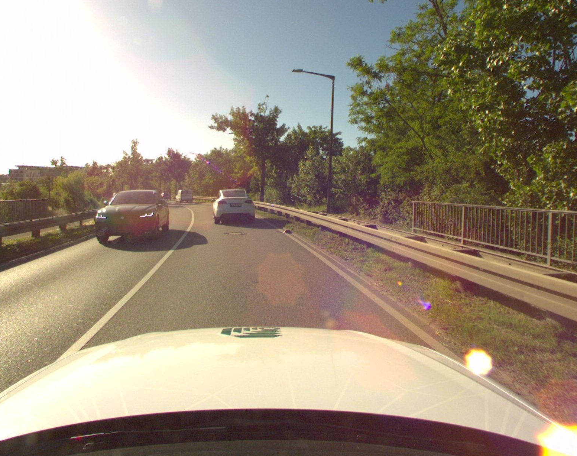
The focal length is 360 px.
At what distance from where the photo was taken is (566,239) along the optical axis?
667cm

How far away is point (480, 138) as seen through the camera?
862 centimetres

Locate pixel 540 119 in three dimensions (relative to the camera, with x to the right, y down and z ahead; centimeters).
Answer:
(490, -215, 759)

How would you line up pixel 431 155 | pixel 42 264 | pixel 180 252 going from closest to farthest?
pixel 42 264 → pixel 180 252 → pixel 431 155

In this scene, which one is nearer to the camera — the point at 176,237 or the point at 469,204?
the point at 469,204

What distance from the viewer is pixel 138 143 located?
55440 mm

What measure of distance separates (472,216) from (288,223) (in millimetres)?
7027

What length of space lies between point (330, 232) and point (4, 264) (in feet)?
27.8

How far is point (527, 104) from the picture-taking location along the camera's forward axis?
772 centimetres

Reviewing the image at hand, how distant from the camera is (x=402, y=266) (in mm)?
6449

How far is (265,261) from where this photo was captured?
310 inches

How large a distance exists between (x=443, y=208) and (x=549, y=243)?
3542 millimetres

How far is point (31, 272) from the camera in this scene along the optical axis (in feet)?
22.1

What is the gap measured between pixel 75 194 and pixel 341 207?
61.7 feet

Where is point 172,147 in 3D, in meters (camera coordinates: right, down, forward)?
(-24.12, -16.21, 70.42)

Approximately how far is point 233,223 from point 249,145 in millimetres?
9580

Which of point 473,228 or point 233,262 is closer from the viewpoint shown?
point 233,262

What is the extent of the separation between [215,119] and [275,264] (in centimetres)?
2082

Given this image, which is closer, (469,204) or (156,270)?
(156,270)

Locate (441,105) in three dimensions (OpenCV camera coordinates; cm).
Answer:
(586, -471, 1441)

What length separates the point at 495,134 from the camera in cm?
847

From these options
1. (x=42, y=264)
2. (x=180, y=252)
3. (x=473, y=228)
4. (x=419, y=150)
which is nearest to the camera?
(x=42, y=264)

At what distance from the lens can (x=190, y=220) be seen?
60.5ft
